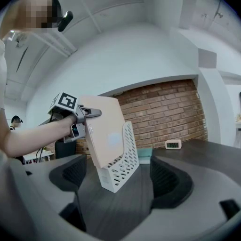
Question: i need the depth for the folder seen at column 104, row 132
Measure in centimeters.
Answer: 29.9 centimeters.

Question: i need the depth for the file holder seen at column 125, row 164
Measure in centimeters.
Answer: 32.9 centimeters.

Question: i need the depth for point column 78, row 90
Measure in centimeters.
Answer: 78.7 centimeters.

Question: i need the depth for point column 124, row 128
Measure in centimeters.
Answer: 39.0 centimeters.

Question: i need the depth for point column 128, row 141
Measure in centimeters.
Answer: 39.4 centimeters.

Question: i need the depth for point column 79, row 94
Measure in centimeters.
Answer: 77.8 centimeters.

